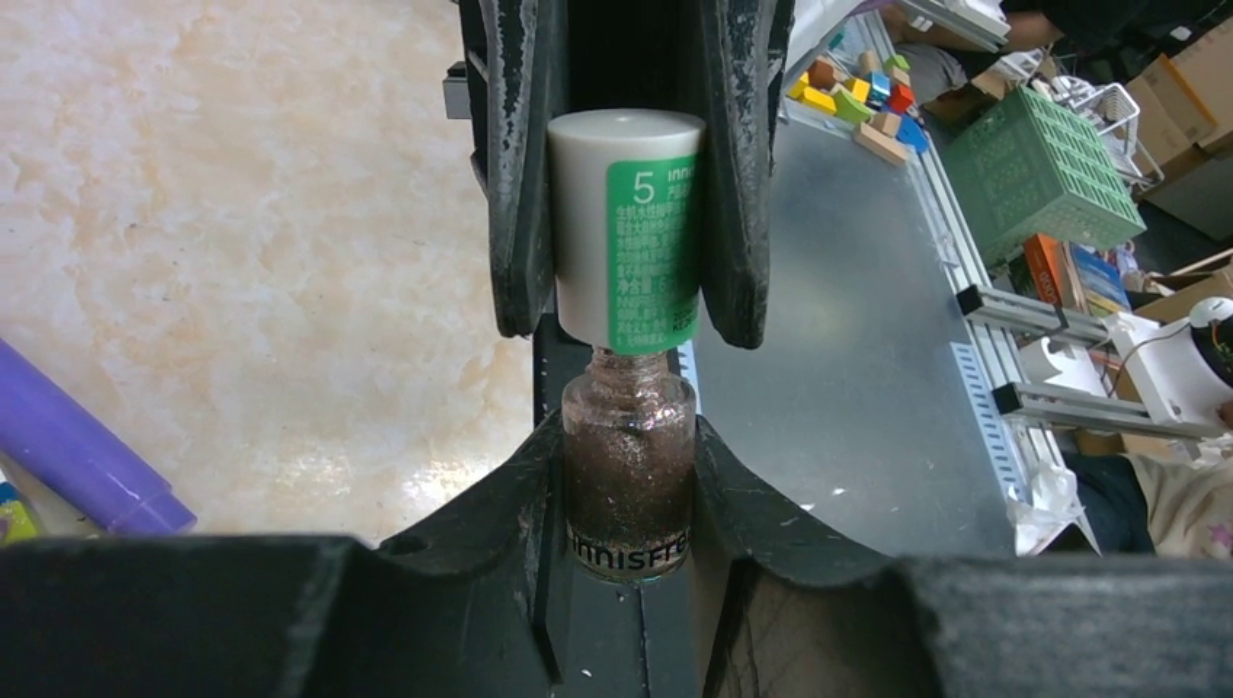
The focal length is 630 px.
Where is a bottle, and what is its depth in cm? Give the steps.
Position in the image: (627, 403)
Edges: (566, 464), (692, 464)
Span in the image = 692 − 566 = 126 px
Physical span ≈ 2.2 cm
Distance = focal length × physical span ÷ span in the image = 630 × 2.2 ÷ 126 = 11.0 cm
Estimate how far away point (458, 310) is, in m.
0.438
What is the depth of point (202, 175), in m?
0.400
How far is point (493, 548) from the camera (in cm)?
7.2
